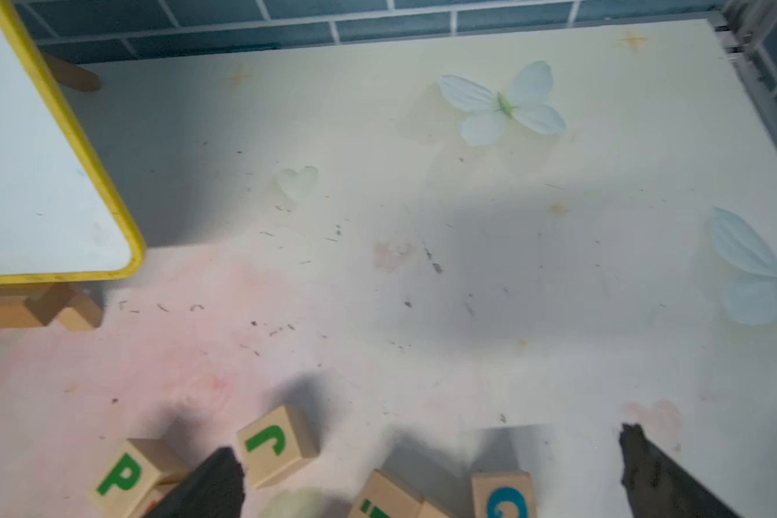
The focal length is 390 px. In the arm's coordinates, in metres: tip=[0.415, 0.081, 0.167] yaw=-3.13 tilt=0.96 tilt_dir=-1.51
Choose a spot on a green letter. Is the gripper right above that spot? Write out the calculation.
Green letter: at (125, 473)
Where the gripper would land: (437, 457)
Gap right in the image ≈ -0.166 m
Gap up in the image ≈ -0.010 m
Image right, in the arm's axes = (cos(yaw), sin(yaw)) = (cos(-3.13), sin(-3.13)) = (-1.000, -0.012)
Image up, in the arm's axes = (-sin(yaw), cos(yaw)) = (0.012, -1.000)
Move = gap right × image right + gap up × image up = -0.166 × (-1.000, -0.012) + (-0.010) × (0.012, -1.000) = (0.166, 0.012) m
Goal = tip + move = (0.415, 0.081) + (0.166, 0.012) = (0.581, 0.093) m
Distance to move = √(0.166² + 0.012²) = 0.166 m
Lined up (within 0.02 m)? 0.166 ≥ 0.02, so no
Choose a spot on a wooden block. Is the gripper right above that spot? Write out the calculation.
Wooden block: at (276, 441)
Where the gripper would land: (437, 457)
Gap right in the image ≈ -0.087 m
Gap up in the image ≈ 0.005 m
Image right, in the arm's axes = (cos(yaw), sin(yaw)) = (cos(-3.13), sin(-3.13)) = (-1.000, -0.012)
Image up, in the arm's axes = (-sin(yaw), cos(yaw)) = (0.012, -1.000)
Move = gap right × image right + gap up × image up = -0.087 × (-1.000, -0.012) + 0.005 × (0.012, -1.000) = (0.087, -0.004) m
Goal = tip + move = (0.415, 0.081) + (0.087, -0.004) = (0.502, 0.077) m
Distance to move = √(0.087² + (-0.004)²) = 0.087 m
Lined up (within 0.02 m)? 0.087 ≥ 0.02, so no
